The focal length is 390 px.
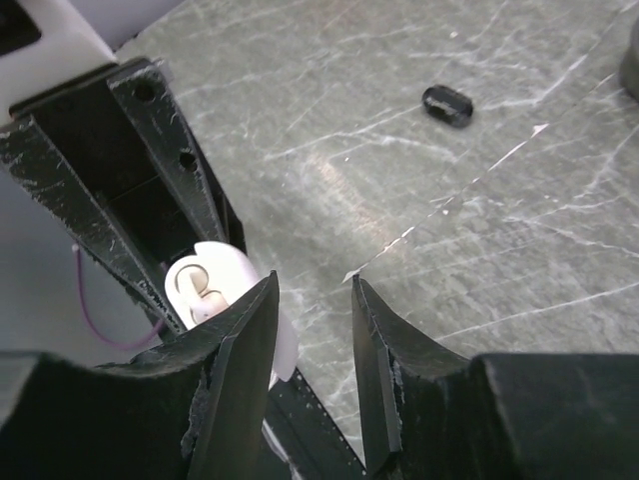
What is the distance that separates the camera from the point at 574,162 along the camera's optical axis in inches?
18.73

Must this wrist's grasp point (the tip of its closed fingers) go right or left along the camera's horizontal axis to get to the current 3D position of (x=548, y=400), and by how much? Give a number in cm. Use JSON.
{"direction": "right", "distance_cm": 2.3}

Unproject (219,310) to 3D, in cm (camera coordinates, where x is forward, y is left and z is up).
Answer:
(15.7, 4.3, -2.9)

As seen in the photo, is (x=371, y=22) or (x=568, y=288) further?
(x=371, y=22)

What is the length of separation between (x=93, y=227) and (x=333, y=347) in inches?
13.37

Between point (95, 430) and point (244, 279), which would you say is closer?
point (95, 430)

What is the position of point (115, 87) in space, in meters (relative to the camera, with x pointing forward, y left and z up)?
(0.157, 0.085, 0.061)

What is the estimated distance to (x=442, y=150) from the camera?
1.643 feet

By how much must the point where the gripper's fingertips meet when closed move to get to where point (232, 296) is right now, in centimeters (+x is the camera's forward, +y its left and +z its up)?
(0.5, 3.2, -0.5)

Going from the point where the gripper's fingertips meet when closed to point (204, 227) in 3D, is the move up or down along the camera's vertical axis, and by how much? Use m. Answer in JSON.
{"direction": "up", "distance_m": 0.023}

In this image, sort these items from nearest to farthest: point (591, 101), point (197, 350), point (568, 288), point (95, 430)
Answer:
point (95, 430), point (197, 350), point (568, 288), point (591, 101)

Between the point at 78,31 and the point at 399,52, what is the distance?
0.466 m

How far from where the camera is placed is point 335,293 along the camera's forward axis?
1.556ft

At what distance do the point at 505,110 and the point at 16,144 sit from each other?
51.4cm

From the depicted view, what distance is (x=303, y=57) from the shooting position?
562mm

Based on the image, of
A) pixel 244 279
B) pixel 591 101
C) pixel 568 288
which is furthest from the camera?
pixel 591 101

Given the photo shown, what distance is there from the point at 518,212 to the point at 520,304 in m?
0.110

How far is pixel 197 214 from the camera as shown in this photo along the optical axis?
0.175 metres

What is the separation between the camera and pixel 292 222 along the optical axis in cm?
50.3

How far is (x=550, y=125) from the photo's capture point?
0.491 m

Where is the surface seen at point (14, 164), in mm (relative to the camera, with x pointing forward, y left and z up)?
(151, 121, 29)

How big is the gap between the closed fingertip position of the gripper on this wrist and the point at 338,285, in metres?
0.330

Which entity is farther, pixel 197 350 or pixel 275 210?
pixel 275 210

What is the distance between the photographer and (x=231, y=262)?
15.5 cm

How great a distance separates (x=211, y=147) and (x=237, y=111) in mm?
64

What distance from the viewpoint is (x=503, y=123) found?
499mm

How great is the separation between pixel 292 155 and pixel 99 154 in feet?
1.178
